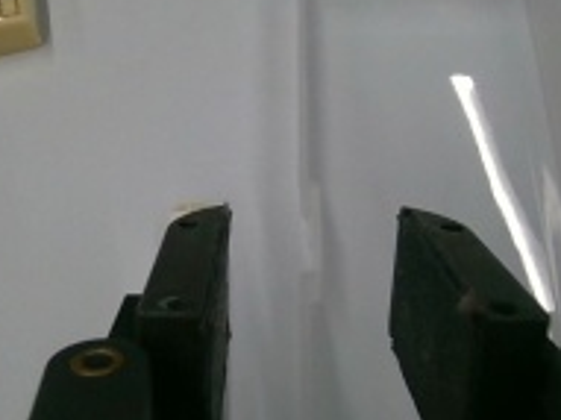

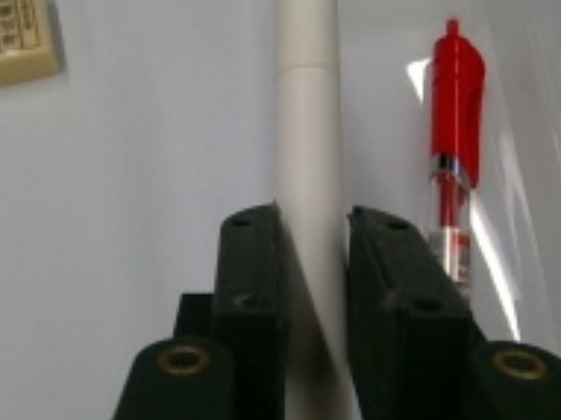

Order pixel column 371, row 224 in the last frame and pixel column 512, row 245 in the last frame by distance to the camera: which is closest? Pixel column 371, row 224 in the last frame.
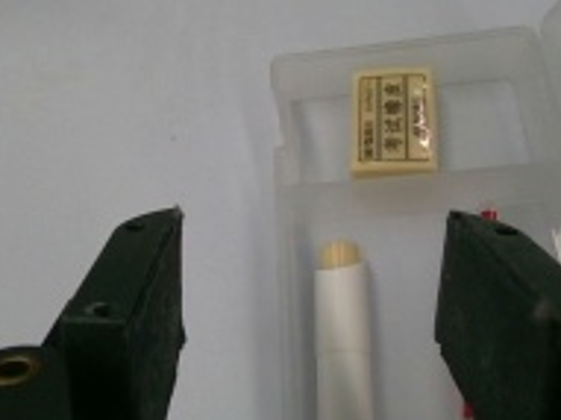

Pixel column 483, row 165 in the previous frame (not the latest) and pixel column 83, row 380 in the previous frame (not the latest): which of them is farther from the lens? Pixel column 483, row 165 in the previous frame (not the latest).
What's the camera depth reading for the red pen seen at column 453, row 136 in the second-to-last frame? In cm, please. 19.1 centimeters.
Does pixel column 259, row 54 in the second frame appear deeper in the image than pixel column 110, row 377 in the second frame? Yes.
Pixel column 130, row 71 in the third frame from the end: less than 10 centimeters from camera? No.
